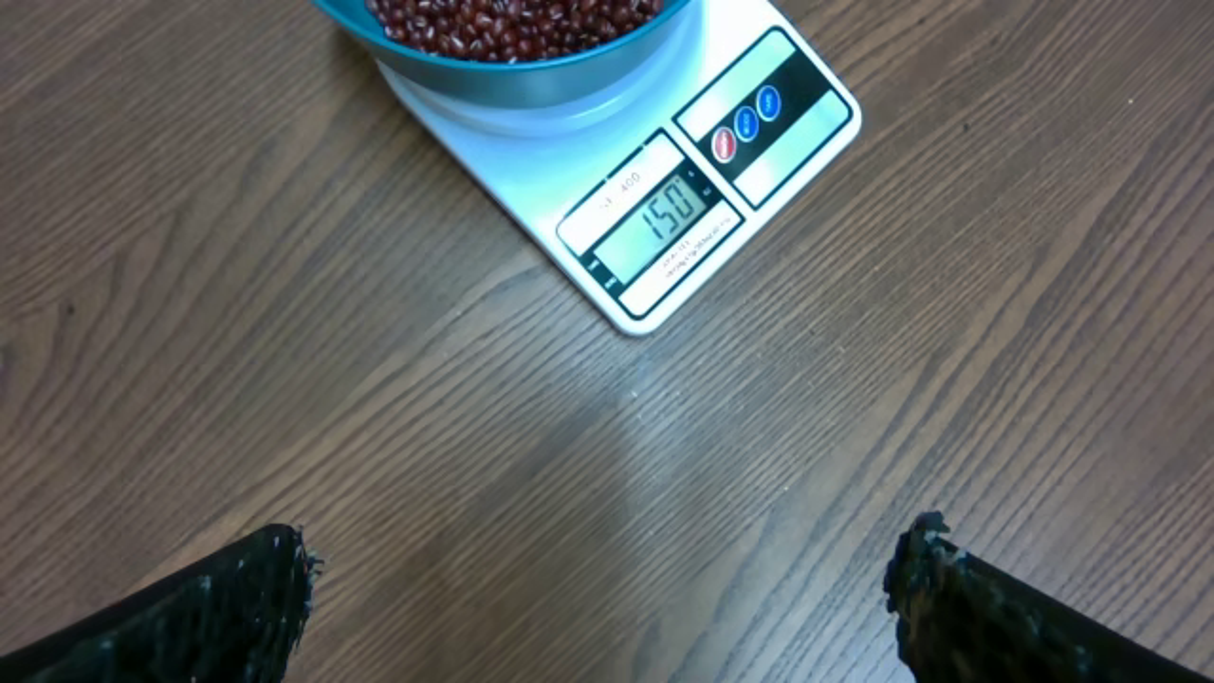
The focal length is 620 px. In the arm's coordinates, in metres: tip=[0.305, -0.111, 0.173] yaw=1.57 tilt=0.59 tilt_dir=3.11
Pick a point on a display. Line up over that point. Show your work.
Display: pixel (672, 207)
Going straight down, the gripper lands at: (603, 470)
Gap right in the image ≈ 0.029 m
Gap up in the image ≈ 0.114 m
Image right, in the arm's axes = (cos(yaw), sin(yaw)) = (cos(1.57), sin(1.57)) = (0.001, 1.000)
Image up, in the arm's axes = (-sin(yaw), cos(yaw)) = (-1.000, 0.001)
Move = gap right × image right + gap up × image up = 0.029 × (0.001, 1.000) + 0.114 × (-1.000, 0.001) = (-0.114, 0.029) m
Target = tip + move = (0.305, -0.111) + (-0.114, 0.029) = (0.191, -0.082) m
Distance to move = √((-0.114)² + 0.029²) = 0.118 m
Lined up already (within 0.02 m)? 0.118 ≥ 0.02, so no
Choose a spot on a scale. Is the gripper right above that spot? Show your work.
Scale: pixel (647, 171)
Going straight down, the gripper lands at: (603, 470)
Gap right in the image ≈ 0.017 m
Gap up in the image ≈ 0.129 m
Image right, in the arm's axes = (cos(yaw), sin(yaw)) = (cos(1.57), sin(1.57)) = (0.001, 1.000)
Image up, in the arm's axes = (-sin(yaw), cos(yaw)) = (-1.000, 0.001)
Move = gap right × image right + gap up × image up = 0.017 × (0.001, 1.000) + 0.129 × (-1.000, 0.001) = (-0.129, 0.017) m
Target = tip + move = (0.305, -0.111) + (-0.129, 0.017) = (0.176, -0.094) m
Distance to move = √((-0.129)² + 0.017²) = 0.130 m
Lined up (within 0.02 m)? 0.130 ≥ 0.02, so no
